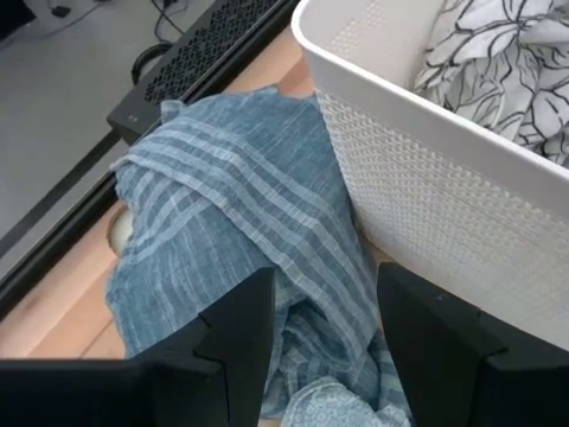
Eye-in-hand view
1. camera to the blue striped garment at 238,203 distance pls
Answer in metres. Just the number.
0.247
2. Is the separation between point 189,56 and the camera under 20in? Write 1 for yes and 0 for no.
0
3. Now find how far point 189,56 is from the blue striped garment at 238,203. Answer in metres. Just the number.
0.615
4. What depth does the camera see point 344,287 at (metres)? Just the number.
0.255
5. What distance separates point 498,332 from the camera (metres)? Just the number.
0.064
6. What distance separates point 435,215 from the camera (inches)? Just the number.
7.2
